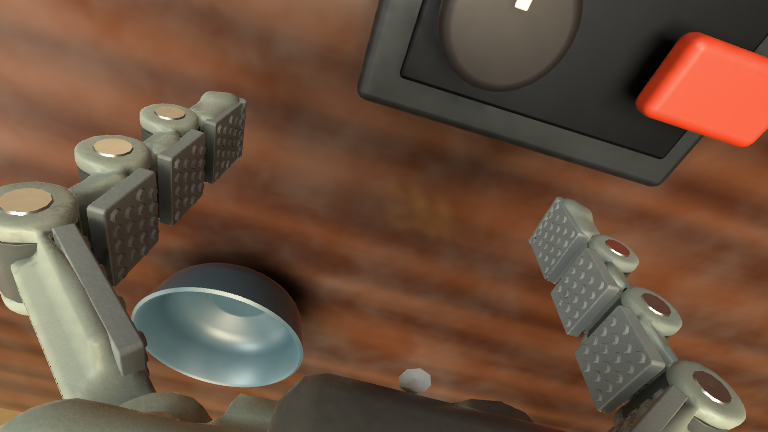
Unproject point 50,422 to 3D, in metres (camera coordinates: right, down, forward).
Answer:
(-0.030, 0.019, 0.036)

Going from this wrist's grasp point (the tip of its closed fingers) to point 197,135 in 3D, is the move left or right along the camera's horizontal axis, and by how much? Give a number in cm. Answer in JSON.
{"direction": "left", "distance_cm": 5.7}

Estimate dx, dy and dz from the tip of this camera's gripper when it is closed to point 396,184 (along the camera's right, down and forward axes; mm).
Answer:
(2, -3, 79)

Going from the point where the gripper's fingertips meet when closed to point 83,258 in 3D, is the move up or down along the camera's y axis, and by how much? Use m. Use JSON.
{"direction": "down", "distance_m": 0.023}

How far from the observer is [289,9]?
174 millimetres

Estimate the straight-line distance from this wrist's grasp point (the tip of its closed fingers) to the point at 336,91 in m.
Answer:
0.072

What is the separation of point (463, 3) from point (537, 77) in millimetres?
33

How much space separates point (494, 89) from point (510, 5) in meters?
0.025

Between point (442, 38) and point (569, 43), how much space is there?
3.8cm

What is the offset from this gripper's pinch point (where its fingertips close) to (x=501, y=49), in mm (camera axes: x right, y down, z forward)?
(30, -35, -28)

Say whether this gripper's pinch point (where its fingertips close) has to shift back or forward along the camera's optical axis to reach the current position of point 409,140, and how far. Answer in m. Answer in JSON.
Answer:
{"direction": "forward", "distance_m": 0.061}

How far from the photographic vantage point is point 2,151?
0.751ft

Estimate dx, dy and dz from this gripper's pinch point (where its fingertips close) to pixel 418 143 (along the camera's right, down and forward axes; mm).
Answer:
(13, -23, 62)

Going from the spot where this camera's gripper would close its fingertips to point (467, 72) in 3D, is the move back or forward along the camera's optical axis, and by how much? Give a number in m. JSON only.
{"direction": "back", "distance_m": 0.023}

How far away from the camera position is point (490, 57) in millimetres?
123

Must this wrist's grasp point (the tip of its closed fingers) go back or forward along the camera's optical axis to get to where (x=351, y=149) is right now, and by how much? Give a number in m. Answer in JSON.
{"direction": "forward", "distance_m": 0.066}

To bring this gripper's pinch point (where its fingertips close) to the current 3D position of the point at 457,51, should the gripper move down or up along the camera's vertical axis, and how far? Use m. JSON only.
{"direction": "up", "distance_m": 0.035}

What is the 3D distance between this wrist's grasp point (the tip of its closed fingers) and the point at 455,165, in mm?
78

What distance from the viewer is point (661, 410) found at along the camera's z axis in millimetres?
78

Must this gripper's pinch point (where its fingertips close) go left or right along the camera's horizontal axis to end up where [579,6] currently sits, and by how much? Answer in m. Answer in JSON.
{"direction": "right", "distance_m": 0.050}
